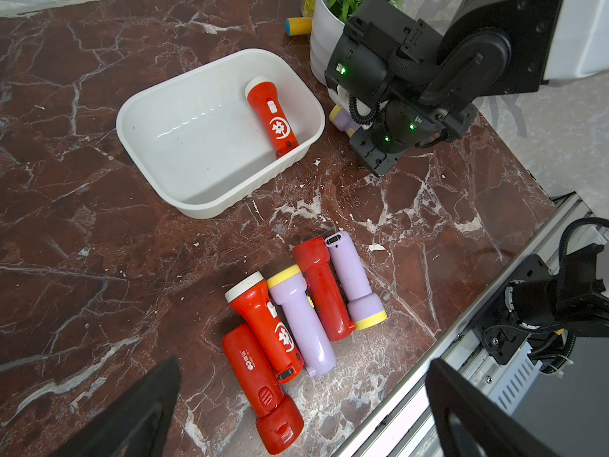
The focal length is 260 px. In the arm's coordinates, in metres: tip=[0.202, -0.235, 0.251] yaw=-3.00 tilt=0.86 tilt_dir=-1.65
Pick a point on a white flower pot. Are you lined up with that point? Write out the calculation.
White flower pot: at (323, 43)
Spot straight below the gripper: (254, 345)
Offset right in the picture: about 0.078 m
Offset up in the picture: about 0.408 m
Picture right, in the arm's axes = (cos(yaw), sin(yaw)) = (cos(-3.00), sin(-3.00)) = (-0.990, -0.141)
Picture up, in the arm's axes = (-sin(yaw), cos(yaw)) = (0.141, -0.990)
Move = offset right * picture right + offset up * picture up = 0.078 * (-0.990, -0.141) + 0.408 * (0.141, -0.990) = (-0.020, -0.415) m
Target = tip + move = (0.202, -0.235) + (-0.020, -0.415) = (0.182, -0.650) m
Distance to move = sqrt((-0.020)^2 + (-0.415)^2) = 0.415 m
Lined up (within 0.02 m)? 0.415 >= 0.02, so no
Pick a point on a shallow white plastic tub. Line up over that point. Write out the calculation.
Shallow white plastic tub: at (124, 130)
Spot straight below the gripper: (254, 345)
Offset right in the picture: about -0.164 m
Offset up in the picture: about 0.217 m
Picture right, in the arm's axes = (cos(yaw), sin(yaw)) = (cos(-3.00), sin(-3.00)) = (-0.990, -0.141)
Picture up, in the arm's axes = (-sin(yaw), cos(yaw)) = (0.141, -0.990)
Move = offset right * picture right + offset up * picture up = -0.164 * (-0.990, -0.141) + 0.217 * (0.141, -0.990) = (0.193, -0.192) m
Target = tip + move = (0.202, -0.235) + (0.193, -0.192) = (0.395, -0.427) m
Distance to move = sqrt(0.193^2 + (-0.192)^2) = 0.272 m
Already lined up (within 0.02 m)? 0.272 >= 0.02, so no
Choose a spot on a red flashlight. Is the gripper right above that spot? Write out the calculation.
Red flashlight: at (273, 115)
Spot straight below the gripper: (254, 345)
Offset right in the picture: about 0.010 m
Offset up in the picture: about 0.294 m
Picture right, in the arm's axes = (cos(yaw), sin(yaw)) = (cos(-3.00), sin(-3.00)) = (-0.990, -0.141)
Picture up, in the arm's axes = (-sin(yaw), cos(yaw)) = (0.141, -0.990)
Move = offset right * picture right + offset up * picture up = 0.010 * (-0.990, -0.141) + 0.294 * (0.141, -0.990) = (0.032, -0.292) m
Target = tip + move = (0.202, -0.235) + (0.032, -0.292) = (0.234, -0.527) m
Distance to move = sqrt(0.032^2 + (-0.292)^2) = 0.294 m
Lined up (within 0.02 m)? 0.294 >= 0.02, so no
